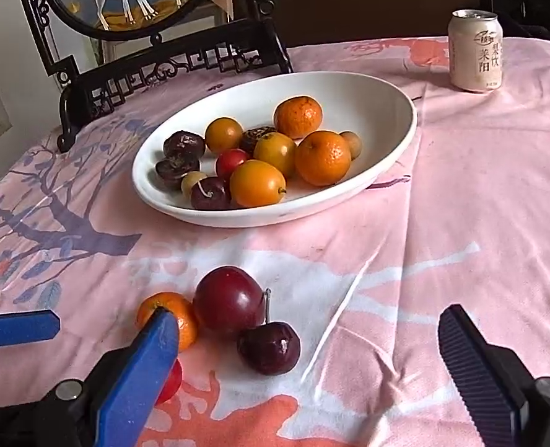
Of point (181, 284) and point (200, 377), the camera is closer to point (200, 377).
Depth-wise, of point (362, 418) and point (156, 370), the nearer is point (156, 370).
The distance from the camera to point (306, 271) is 233 millimeters.
